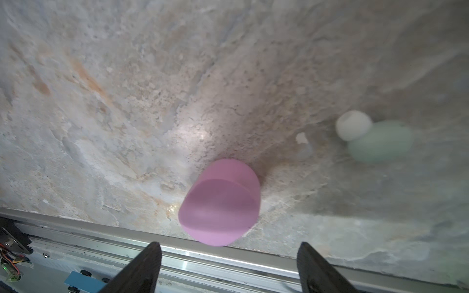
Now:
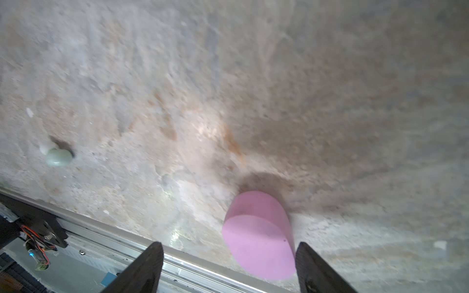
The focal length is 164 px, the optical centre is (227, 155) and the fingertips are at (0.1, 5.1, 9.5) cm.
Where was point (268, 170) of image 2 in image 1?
[130, 101]
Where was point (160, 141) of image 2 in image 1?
[40, 100]
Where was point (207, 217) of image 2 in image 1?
[116, 177]
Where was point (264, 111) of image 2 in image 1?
[92, 32]
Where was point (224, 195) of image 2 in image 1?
[115, 145]
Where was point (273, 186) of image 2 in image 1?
[143, 119]
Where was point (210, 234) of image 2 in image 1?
[129, 197]
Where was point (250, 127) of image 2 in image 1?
[92, 55]
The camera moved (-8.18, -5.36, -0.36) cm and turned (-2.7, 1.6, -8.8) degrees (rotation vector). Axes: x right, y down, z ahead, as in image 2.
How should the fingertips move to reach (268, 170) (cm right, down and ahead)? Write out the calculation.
Same point in image 1: (130, 101)
Lens distortion: small
With the camera's turn undone = (130, 101) rotated by (2.7, -1.6, 8.8) degrees = (132, 76)
Shift in x = 132 - 268 = -136 px
Pixels from centre = 132 - 227 = -95 px
Depth = (focal length · move right - pixels from centre · move ahead) / shift = (164 · (-8.18) - (-95) · (-0.36)) / (-136) = (-1341.52 - 34.2) / (-136) = -1375.72 / (-136) = 10.1 cm
Right of the camera = (x - centre x) · depth / focal length = (268 - 227) · 10.1 / 164 = 2.5 cm
Down from the camera = (y - centre y) · depth / focal length = (170 - 155) · 10.1 / 164 = 0.9 cm
Offset = (right, down, depth) - fingertips = (2.5, 0.9, 10.1) - (0.1, 5.1, 9.5) = (2.4, -4.2, 0.6) cm
Is that point where the fingertips would close? no
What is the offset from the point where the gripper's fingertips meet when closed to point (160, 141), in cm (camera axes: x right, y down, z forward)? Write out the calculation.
Same point in image 1: (40, 100)
Lens distortion: small
With the camera's turn undone = (40, 100) rotated by (2.7, -1.6, 8.8) degrees = (37, 59)
Shift in x = 37 - 160 = -123 px
Pixels from centre = 37 - 227 = -190 px
Depth = (focal length · move right - pixels from centre · move ahead) / shift = (164 · (-8.18) - (-190) · (-0.36)) / (-123) = (-1341.52 - 68.4) / (-123) = -1409.92 / (-123) = 11.5 cm
Right of the camera = (x - centre x) · depth / focal length = (160 - 227) · 11.5 / 164 = -4.7 cm
Down from the camera = (y - centre y) · depth / focal length = (141 - 155) · 11.5 / 164 = -1.0 cm
Offset = (right, down, depth) - fingertips = (-4.7, -1.0, 11.5) - (0.1, 5.1, 9.5) = (-4.8, -6.1, 2.0) cm
Is that point where the fingertips would close? no
